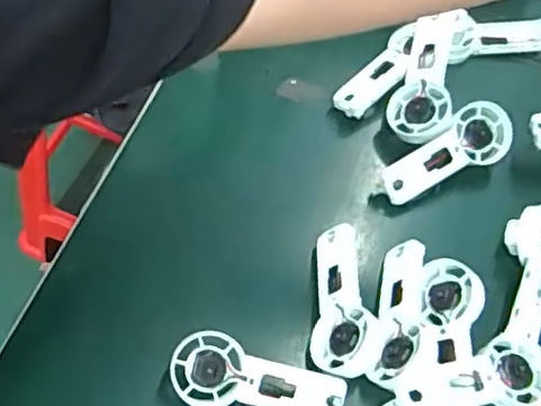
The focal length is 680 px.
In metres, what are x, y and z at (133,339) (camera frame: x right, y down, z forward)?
(-0.081, 0.080, 0.385)

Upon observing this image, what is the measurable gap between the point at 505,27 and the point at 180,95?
253 mm

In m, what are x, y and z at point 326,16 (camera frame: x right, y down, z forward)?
(0.022, -0.076, 0.293)

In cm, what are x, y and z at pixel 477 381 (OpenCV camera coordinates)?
(10.7, 9.4, 35.8)

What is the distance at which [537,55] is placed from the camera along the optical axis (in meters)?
0.546

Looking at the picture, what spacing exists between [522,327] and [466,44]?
0.236 meters

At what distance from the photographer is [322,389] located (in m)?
0.355

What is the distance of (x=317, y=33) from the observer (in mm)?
302

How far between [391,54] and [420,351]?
22.7 centimetres

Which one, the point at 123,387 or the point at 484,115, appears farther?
the point at 484,115

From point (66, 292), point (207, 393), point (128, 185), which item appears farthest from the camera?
point (128, 185)

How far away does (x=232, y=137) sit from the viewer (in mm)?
481

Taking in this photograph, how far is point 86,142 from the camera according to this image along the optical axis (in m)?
1.410

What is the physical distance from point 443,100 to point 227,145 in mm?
145

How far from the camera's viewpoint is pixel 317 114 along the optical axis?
0.492 m

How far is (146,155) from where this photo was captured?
0.451 metres

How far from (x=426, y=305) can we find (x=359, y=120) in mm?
145

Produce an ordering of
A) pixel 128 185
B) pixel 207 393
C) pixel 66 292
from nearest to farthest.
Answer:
pixel 207 393 → pixel 66 292 → pixel 128 185

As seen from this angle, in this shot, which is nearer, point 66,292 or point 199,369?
point 199,369

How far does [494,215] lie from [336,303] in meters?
0.144

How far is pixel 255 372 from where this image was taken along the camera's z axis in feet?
1.143

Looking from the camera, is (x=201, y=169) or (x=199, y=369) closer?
(x=199, y=369)

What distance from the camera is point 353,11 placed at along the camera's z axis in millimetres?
294
